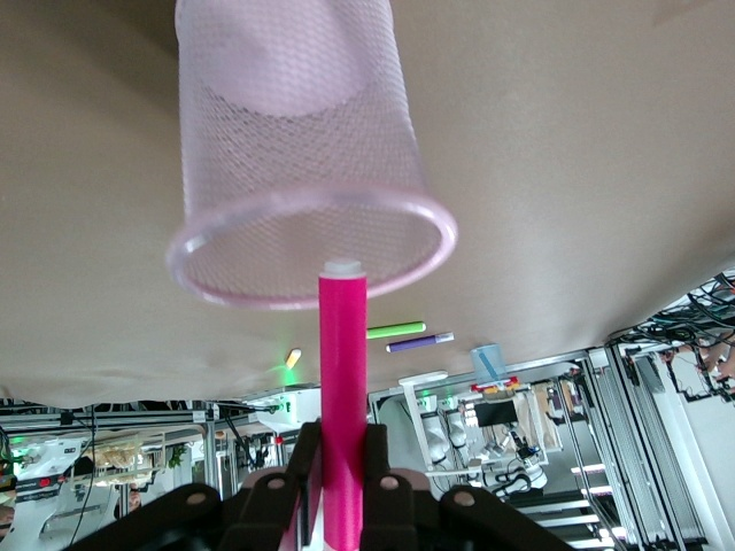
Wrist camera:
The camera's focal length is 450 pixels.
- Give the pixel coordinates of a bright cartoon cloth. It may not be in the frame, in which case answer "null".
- null
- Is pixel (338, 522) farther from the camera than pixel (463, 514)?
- Yes
